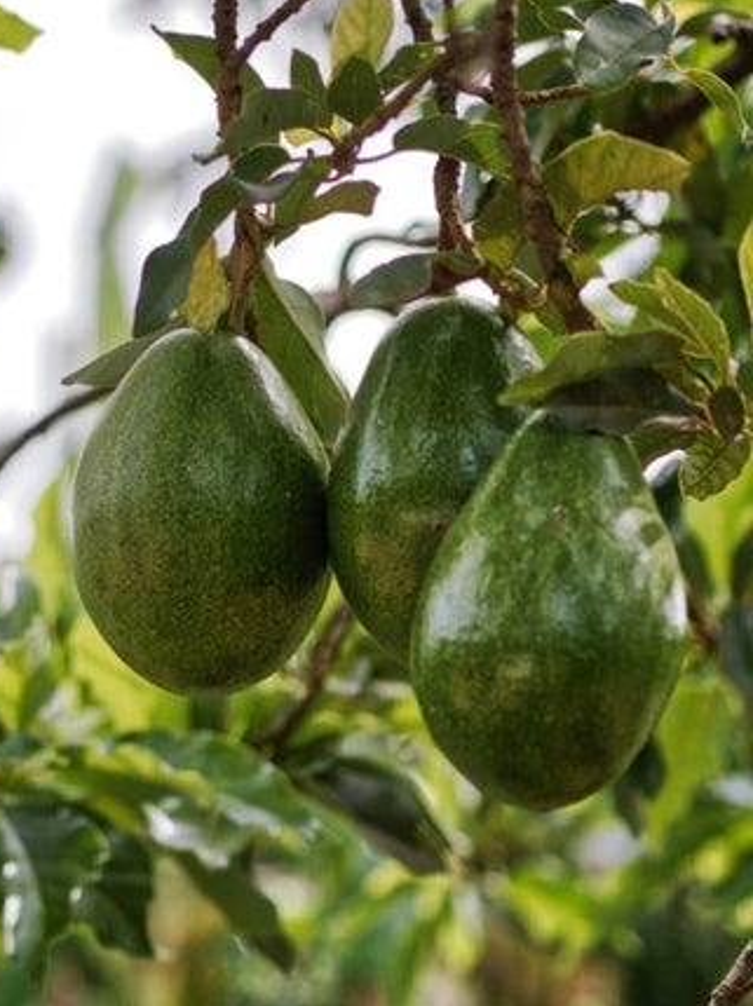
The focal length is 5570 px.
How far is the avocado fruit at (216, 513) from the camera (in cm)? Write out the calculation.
Edges: (196, 330), (196, 693)
Real size ≈ 11.7 cm
Size in pixels = 693 − 330 = 363 px
Distance = focal length × real size / size in pixels = 5570 × 11.7 / 363 = 179.5 cm
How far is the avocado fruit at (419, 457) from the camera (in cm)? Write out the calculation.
Edges: (493, 311), (351, 608)
Real size ≈ 10.5 cm
Size in pixels = √((493 − 351)² + (608 − 311)²) = 329 px
Distance = focal length × real size / size in pixels = 5570 × 10.5 / 329 = 177.8 cm
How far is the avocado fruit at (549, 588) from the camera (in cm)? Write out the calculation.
Edges: (544, 414), (544, 810)
Real size ≈ 12.1 cm
Size in pixels = 810 − 414 = 396 px
Distance = focal length × real size / size in pixels = 5570 × 12.1 / 396 = 170.2 cm
